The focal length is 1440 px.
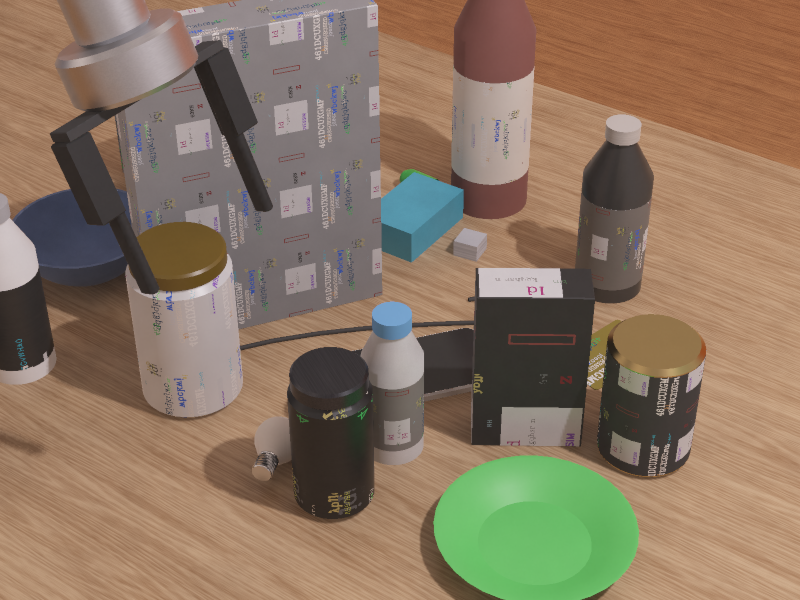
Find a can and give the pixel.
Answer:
[650,394]

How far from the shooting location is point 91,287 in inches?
52.19

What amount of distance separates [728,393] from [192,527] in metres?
0.456

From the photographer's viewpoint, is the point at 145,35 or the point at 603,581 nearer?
the point at 145,35

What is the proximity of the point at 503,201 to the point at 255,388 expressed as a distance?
338 millimetres

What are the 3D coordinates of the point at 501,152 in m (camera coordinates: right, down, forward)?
(0.096, -0.140, 1.366)

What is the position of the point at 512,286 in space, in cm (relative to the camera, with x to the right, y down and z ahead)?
(8.4, -1.0, 107.4)

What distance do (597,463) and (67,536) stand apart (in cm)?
41.2

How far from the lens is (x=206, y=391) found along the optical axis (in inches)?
45.76

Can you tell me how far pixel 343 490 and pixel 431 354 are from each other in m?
0.204

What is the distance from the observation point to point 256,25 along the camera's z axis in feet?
3.645

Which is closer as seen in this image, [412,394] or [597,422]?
[412,394]

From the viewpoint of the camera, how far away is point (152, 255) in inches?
43.91

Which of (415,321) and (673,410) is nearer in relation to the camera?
(673,410)

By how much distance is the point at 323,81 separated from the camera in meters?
1.161

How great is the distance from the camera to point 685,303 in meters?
1.302

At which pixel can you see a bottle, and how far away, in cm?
(615, 212), 124.3 cm

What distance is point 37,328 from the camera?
1196mm

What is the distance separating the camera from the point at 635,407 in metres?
1.080
